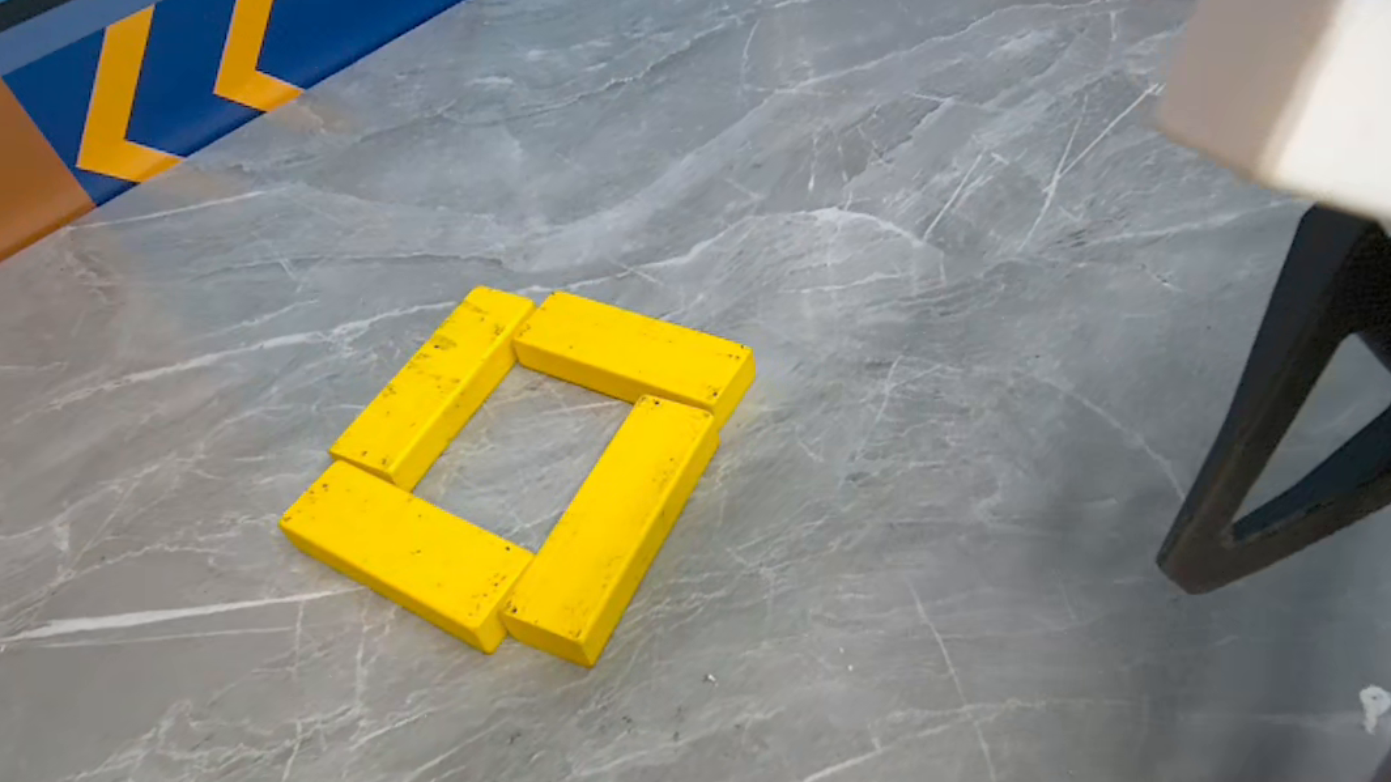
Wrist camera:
To grasp the bright yellow rectangular block near (x=575, y=587), what opening width is needed? 3.3 cm
What is the real-world size of the bright yellow rectangular block near (x=575, y=587) at its longest? 9.2 cm
Estimate how far from the lens the bright yellow rectangular block near (x=575, y=587) is. 26.7 cm
